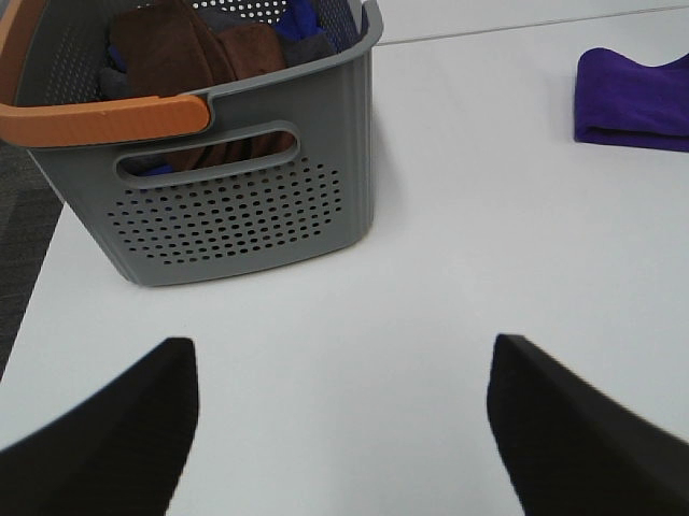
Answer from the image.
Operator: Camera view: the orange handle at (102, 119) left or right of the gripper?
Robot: Left.
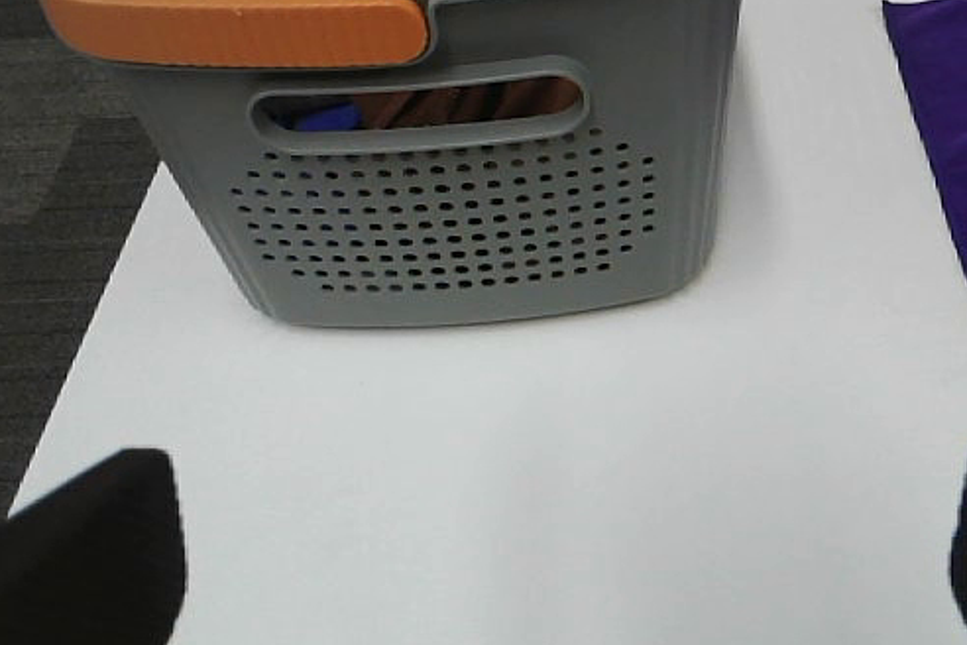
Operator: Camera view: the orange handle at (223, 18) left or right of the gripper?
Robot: Left.
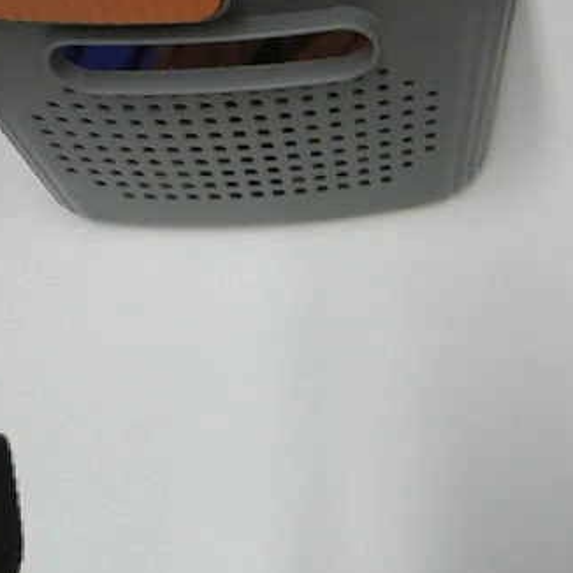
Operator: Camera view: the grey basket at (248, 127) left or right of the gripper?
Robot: Left.
